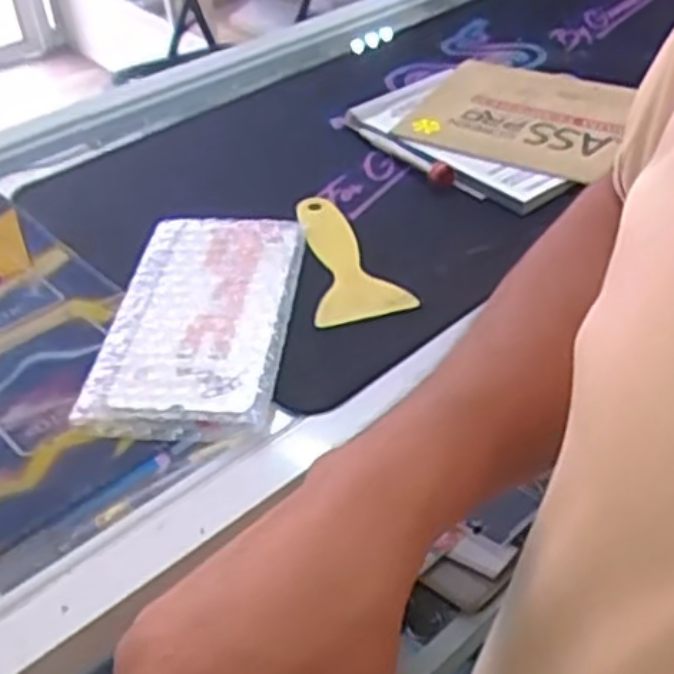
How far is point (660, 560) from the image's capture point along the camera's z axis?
20.3cm

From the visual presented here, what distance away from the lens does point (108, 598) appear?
33.9cm

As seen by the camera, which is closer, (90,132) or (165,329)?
(165,329)

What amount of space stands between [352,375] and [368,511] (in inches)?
5.79

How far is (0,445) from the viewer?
39.8cm

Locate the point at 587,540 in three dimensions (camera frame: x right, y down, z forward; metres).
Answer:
(0.069, 0.056, 0.234)

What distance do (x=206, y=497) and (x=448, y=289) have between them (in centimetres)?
18.2

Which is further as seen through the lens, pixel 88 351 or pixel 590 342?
pixel 88 351

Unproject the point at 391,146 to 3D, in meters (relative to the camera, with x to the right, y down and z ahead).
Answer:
(0.037, -0.128, 0.586)

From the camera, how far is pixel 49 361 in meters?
0.440

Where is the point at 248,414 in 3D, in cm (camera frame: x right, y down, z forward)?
(-4.1, 3.6, 40.1)

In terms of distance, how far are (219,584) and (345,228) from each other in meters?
0.289

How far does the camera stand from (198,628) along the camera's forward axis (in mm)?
266

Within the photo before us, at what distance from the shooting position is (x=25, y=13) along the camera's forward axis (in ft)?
8.264

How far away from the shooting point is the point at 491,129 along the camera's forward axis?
1.976 feet

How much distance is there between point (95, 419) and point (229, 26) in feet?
7.291

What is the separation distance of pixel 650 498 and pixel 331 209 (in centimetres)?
36.1

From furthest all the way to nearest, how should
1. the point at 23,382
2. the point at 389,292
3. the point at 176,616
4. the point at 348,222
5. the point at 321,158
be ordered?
1. the point at 321,158
2. the point at 348,222
3. the point at 389,292
4. the point at 23,382
5. the point at 176,616

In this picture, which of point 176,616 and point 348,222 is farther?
point 348,222

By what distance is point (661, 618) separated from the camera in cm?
20.3

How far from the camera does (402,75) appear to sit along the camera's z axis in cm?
68.1

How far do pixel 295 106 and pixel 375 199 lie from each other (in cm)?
13.5

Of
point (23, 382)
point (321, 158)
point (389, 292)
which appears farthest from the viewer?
point (321, 158)
